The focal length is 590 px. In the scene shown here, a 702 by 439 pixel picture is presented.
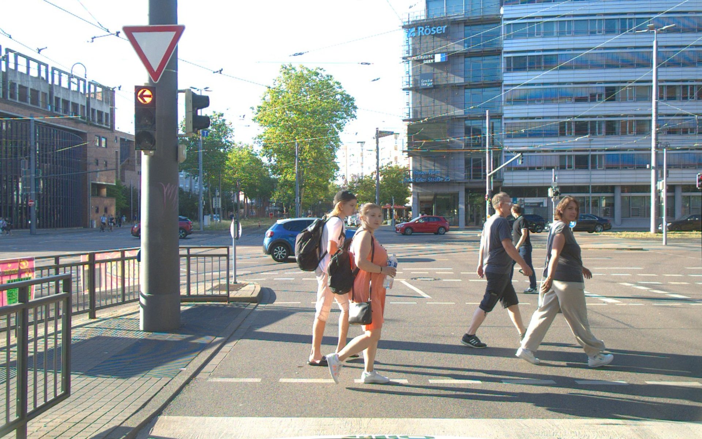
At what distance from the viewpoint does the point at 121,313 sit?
9.55 metres

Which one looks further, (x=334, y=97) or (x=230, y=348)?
(x=334, y=97)

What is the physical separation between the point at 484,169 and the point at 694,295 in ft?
166

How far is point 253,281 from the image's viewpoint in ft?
46.9

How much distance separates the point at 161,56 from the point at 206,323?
357cm

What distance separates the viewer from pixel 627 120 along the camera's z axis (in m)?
59.8

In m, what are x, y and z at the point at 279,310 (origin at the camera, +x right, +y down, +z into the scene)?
(-1.27, 1.48, 9.73)

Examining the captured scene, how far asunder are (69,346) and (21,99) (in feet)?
275

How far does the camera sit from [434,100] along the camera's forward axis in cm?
6479

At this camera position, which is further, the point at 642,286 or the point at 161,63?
the point at 642,286

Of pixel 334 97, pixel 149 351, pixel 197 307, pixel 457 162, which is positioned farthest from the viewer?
pixel 334 97

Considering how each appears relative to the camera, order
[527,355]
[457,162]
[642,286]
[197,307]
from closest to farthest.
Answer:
[527,355], [197,307], [642,286], [457,162]

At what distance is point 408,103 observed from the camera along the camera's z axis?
64466 millimetres

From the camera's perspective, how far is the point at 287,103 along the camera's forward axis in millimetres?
65693

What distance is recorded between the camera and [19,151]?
217ft

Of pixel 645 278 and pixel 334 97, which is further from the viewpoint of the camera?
pixel 334 97

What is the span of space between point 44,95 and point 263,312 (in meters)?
76.9

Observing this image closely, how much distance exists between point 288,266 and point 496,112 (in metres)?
47.1

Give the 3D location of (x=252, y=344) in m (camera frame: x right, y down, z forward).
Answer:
(-1.28, 1.49, 7.21)

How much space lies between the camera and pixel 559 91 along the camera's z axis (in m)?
60.3

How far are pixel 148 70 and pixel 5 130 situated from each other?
6723cm

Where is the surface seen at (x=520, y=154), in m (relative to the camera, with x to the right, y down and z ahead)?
(13.91, -4.93, 50.04)

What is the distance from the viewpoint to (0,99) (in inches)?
2621
